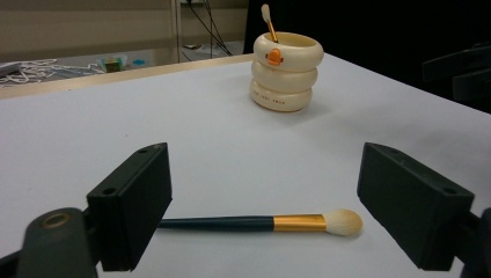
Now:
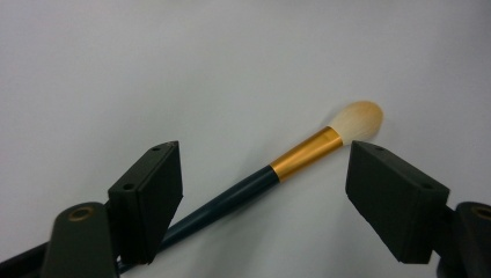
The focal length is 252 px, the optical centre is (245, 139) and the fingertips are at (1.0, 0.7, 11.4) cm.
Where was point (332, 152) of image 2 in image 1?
[318, 232]
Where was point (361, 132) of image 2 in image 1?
[342, 227]
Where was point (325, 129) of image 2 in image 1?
[318, 214]
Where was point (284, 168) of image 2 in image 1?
[280, 221]
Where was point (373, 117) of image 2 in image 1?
[354, 220]
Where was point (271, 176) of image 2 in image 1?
[268, 221]
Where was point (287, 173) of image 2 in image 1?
[282, 226]
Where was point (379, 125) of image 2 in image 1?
[358, 228]
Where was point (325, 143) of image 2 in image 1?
[315, 222]
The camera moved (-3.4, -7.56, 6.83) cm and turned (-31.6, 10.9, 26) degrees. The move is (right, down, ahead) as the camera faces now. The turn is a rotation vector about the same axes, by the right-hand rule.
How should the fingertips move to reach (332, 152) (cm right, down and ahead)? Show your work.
In image 1: (318, 232)
Lens distortion: small
Corrected for the turn = (318, 232) rotated by (31.6, -10.9, -26) degrees = (268, 63)
Parallax in y = 63 - 152 = -89 px
Pixels from centre = 63 - 139 = -76 px
Depth = (focal length * move down - pixels from centre * move ahead) / parallax = (252 * (-7.56) - (-76) * 6.83) / (-89) = (-1905.12 - (-519.08)) / (-89) = -1386.04 / (-89) = 15.6 cm
Right of the camera = (x - centre x) * depth / focal length = (332 - 245) * 15.6 / 252 = 5.4 cm
Down from the camera = (y - centre y) * depth / focal length = (152 - 139) * 15.6 / 252 = 0.8 cm
From the fingertips = (right, down, depth) - fingertips = (5.4, 0.8, 15.6) - (1.0, 0.7, 11.4) = (4.4, 0.1, 4.2) cm
Between the fingers? no
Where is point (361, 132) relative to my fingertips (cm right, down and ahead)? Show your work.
In image 1: (342, 227)
Lens distortion: small
Corrected for the turn = (342, 227) rotated by (31.6, -10.9, -26) degrees = (287, 49)
Parallax in y = 49 - 132 = -83 px
Pixels from centre = 49 - 139 = -90 px
Depth = (focal length * move down - pixels from centre * move ahead) / parallax = (252 * (-7.56) - (-90) * 6.83) / (-83) = (-1905.12 - (-614.7)) / (-83) = -1290.42 / (-83) = 15.5 cm
Right of the camera = (x - centre x) * depth / focal length = (361 - 245) * 15.5 / 252 = 7.1 cm
Down from the camera = (y - centre y) * depth / focal length = (132 - 139) * 15.5 / 252 = -0.4 cm
From the fingertips = (right, down, depth) - fingertips = (7.1, -0.4, 15.5) - (1.0, 0.7, 11.4) = (6.1, -1.1, 4.1) cm
Between the fingers? no
